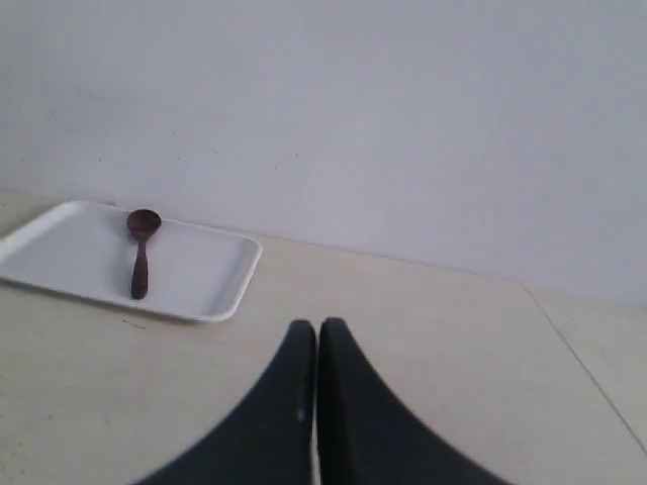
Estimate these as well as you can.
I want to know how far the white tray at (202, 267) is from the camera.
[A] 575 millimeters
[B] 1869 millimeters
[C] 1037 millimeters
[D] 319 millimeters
A
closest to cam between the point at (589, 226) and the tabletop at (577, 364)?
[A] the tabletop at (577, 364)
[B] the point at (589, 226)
A
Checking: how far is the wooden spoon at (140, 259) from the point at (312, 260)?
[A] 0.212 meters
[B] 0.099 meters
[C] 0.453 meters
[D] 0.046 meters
A
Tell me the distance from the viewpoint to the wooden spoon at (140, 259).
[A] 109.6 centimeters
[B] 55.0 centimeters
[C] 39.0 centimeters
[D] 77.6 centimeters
B
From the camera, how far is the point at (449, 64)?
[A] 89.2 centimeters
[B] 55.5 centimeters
B
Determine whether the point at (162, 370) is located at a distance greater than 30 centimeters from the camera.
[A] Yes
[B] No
A
